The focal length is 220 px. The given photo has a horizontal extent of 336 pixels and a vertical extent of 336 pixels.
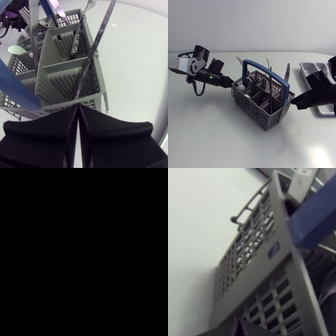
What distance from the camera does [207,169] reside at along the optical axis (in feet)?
1.172

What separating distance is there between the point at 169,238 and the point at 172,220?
1.16 inches

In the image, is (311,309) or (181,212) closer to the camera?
(311,309)

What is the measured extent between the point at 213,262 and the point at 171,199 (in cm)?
10.6

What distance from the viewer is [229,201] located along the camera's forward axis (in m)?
0.325

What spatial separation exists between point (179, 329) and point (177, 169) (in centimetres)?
25.3

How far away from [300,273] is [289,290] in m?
0.011

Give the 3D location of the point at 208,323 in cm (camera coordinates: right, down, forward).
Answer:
(-3.8, 6.3, 18.3)

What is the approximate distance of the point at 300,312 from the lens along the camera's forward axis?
0.093 m

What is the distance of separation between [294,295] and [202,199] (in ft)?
0.765

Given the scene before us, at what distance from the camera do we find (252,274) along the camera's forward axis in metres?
0.130

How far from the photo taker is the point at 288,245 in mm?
113

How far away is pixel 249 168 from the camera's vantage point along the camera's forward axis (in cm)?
44.8

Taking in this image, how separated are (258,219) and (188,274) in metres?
0.095

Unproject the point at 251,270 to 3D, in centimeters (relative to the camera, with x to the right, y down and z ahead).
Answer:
(-0.1, 1.1, 13.4)

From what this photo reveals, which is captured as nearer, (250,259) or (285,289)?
(285,289)

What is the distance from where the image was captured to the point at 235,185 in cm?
36.6

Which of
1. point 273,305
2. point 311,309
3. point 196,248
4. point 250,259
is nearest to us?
point 311,309

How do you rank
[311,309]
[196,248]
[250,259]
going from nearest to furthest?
1. [311,309]
2. [250,259]
3. [196,248]

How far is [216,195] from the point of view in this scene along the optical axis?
317 millimetres

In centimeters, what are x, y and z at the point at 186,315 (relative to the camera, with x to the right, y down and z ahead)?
(-5.7, 5.5, 17.7)

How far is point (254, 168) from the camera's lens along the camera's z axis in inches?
18.32
